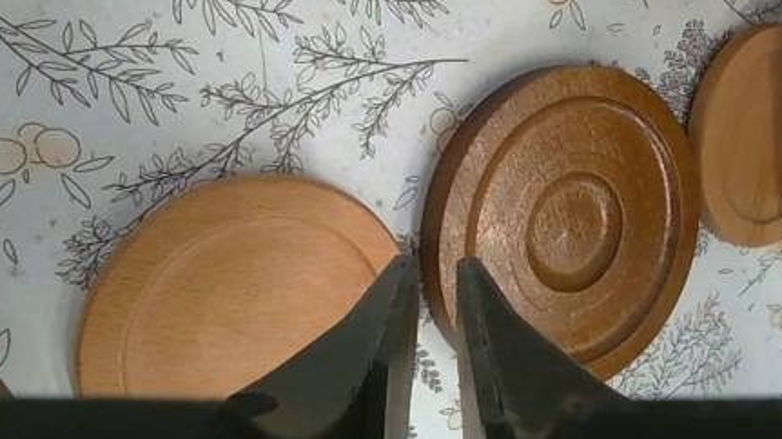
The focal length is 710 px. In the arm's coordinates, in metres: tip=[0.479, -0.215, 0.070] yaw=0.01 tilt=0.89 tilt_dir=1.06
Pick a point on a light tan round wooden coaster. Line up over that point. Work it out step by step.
Light tan round wooden coaster: pixel (762, 124)
Spot straight below the gripper: (339, 225)
Offset right in the picture: about 0.177 m
Offset up in the picture: about 0.022 m
Picture right, in the arm's axes = (cos(yaw), sin(yaw)) = (cos(0.01), sin(0.01)) = (1.000, 0.010)
Picture up, in the arm's axes = (-sin(yaw), cos(yaw)) = (-0.010, 1.000)
Move = offset right * picture right + offset up * picture up = 0.177 * (1.000, 0.010) + 0.022 * (-0.010, 1.000) = (0.177, 0.024) m
Goal = tip + move = (0.479, -0.215) + (0.177, 0.024) = (0.656, -0.191) m
Distance to move = sqrt(0.177^2 + 0.024^2) = 0.179 m
Already lined up (within 0.02 m)? 0.179 >= 0.02, so no
